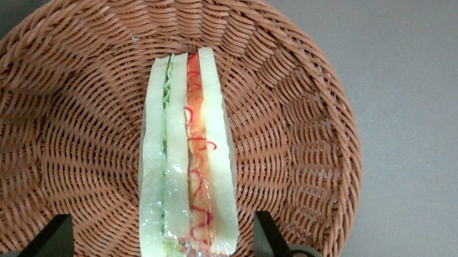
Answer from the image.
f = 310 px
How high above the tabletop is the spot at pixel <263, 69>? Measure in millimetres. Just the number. 23
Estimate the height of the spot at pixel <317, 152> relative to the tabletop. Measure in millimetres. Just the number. 39
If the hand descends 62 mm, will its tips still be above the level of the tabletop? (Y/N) Y
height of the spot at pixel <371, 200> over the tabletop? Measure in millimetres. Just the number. 0
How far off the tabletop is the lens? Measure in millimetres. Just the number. 270
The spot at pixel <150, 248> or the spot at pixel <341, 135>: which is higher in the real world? spot at pixel <150, 248>
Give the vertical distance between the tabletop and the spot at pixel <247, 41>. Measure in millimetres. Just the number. 33
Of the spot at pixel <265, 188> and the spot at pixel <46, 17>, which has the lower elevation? spot at pixel <265, 188>
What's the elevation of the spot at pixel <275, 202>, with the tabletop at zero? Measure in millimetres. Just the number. 15
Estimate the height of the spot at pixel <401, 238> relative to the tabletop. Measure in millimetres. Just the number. 0
